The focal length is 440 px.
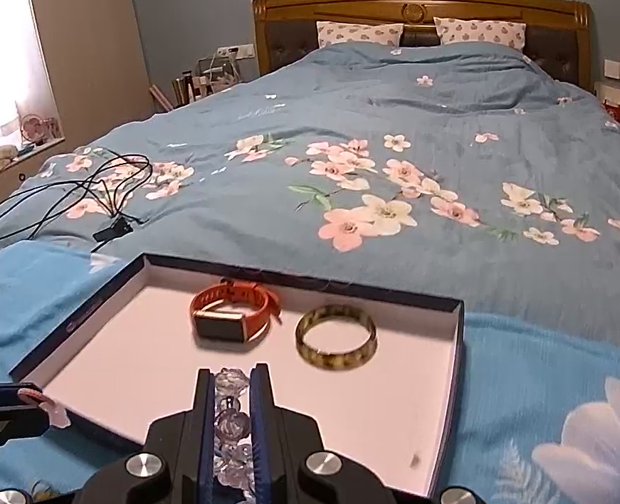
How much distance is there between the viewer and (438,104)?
1.312m

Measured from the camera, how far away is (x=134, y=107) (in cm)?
270.4

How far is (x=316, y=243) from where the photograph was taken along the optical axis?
22.47 inches

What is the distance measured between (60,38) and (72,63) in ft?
0.615

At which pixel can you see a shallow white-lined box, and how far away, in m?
(113,359), 0.320 m

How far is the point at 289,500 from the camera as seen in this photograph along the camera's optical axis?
0.228ft

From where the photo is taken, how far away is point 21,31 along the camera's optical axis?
1.909m

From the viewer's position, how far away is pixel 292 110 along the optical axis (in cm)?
112.6

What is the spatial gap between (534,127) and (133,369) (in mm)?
1208

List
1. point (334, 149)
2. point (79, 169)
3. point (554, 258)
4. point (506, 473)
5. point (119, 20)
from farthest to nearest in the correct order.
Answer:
point (119, 20) > point (79, 169) > point (334, 149) > point (554, 258) > point (506, 473)

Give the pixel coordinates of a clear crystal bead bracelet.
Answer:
(232,437)

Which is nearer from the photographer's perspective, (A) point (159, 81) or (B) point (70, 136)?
(B) point (70, 136)

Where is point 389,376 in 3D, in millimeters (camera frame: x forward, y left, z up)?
(297, -58, -86)

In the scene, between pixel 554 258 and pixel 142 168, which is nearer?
pixel 554 258

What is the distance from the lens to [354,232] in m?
0.583

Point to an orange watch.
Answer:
[232, 314]

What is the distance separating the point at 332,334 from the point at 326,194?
13.91 inches

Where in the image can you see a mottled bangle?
(335, 337)

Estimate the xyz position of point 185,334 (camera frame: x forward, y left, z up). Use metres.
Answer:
(0.344, 0.101, -0.068)

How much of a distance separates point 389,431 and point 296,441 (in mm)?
192

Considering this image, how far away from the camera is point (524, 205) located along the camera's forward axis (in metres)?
0.744
